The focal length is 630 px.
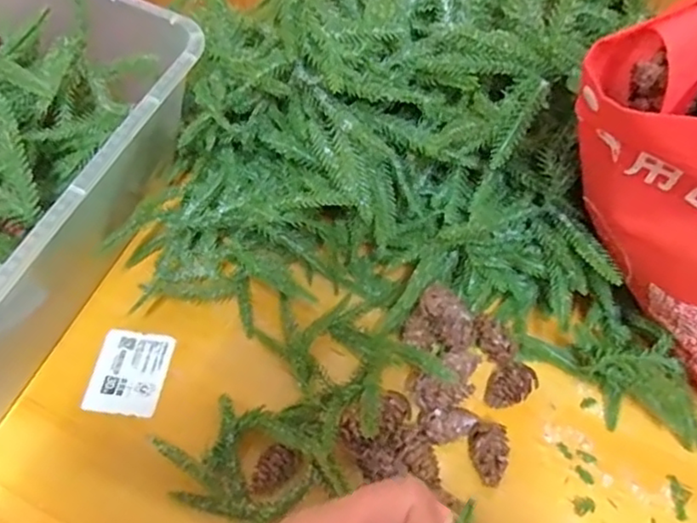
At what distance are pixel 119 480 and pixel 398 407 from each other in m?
0.177

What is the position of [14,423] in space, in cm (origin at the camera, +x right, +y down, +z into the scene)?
(-21.7, 10.5, 40.4)

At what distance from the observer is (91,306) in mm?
453

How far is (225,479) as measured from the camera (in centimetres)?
37.4

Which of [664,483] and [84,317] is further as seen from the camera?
[84,317]

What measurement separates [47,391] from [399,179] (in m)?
0.275

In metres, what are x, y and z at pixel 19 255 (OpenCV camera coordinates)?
(-0.165, -0.003, 0.311)

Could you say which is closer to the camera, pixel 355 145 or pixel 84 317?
pixel 355 145

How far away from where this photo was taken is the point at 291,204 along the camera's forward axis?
404mm

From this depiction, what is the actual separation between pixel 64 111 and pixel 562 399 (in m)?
0.375

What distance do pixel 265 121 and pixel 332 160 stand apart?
0.074 meters

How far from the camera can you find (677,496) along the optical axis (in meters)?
0.382

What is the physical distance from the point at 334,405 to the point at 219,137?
20.7cm

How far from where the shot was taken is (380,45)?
0.370m

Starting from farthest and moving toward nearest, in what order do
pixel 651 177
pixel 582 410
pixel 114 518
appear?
pixel 582 410
pixel 114 518
pixel 651 177

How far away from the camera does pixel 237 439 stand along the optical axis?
0.382 m

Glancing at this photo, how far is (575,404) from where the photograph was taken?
41.5 centimetres

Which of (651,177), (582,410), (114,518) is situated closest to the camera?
(651,177)

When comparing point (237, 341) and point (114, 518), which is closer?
point (114, 518)

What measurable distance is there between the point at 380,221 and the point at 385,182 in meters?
0.027

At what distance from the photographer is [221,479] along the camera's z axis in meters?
0.374

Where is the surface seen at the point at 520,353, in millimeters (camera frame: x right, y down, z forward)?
(115, 62, 430)

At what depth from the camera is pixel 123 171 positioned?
0.428 meters
